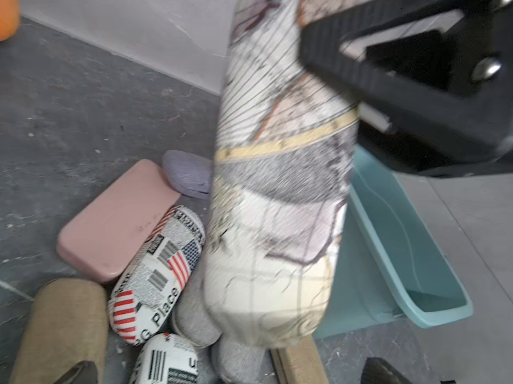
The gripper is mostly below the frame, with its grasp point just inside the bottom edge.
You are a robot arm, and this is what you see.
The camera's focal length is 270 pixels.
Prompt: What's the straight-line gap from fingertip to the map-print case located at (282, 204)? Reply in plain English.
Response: Straight-line range from the fingertips to the map-print case located at (282, 204): 2.5 in.

